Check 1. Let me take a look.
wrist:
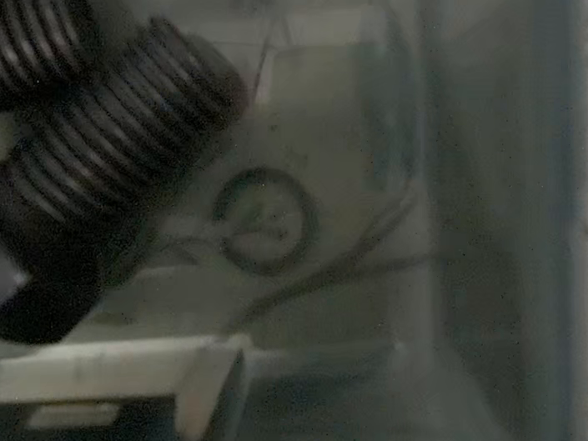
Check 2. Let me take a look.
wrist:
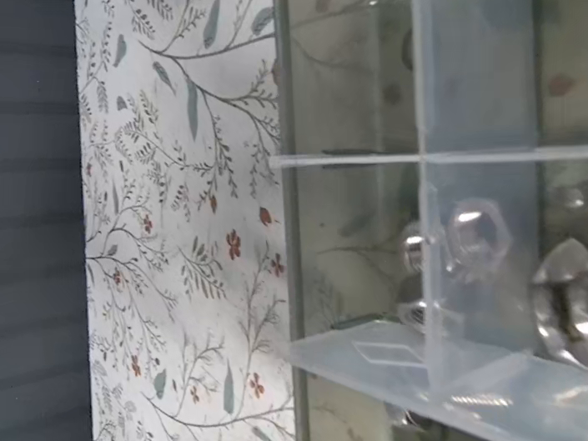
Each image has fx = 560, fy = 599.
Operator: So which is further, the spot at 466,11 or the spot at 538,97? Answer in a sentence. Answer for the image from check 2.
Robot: Between the spot at 466,11 and the spot at 538,97, the greater distance from the camera belongs to the spot at 538,97.
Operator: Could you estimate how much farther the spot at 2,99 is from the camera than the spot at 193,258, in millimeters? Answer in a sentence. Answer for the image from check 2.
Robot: From the viewpoint, the spot at 2,99 is farther than the spot at 193,258 by approximately 195 mm.
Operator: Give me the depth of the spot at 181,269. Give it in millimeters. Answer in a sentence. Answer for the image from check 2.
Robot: The spot at 181,269 has a depth from the camera of 403 mm.
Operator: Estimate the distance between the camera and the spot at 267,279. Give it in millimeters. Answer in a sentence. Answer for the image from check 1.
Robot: Looking through the camera, the spot at 267,279 is about 89 mm away.
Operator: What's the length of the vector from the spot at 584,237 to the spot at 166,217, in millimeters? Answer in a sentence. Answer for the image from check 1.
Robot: The vector from the spot at 584,237 to the spot at 166,217 has a length of 65 mm.
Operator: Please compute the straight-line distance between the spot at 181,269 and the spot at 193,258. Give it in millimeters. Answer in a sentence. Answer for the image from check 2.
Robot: The spot at 193,258 lies at a distance from the spot at 181,269 of about 22 mm.
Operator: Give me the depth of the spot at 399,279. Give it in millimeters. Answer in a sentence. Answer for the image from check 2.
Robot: Along the camera's viewing axis, the spot at 399,279 is 237 mm out.
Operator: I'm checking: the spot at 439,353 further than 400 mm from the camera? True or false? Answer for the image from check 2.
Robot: False.
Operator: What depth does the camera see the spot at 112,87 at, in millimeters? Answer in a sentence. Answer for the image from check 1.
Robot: The distance from the camera to the spot at 112,87 is 69 mm.
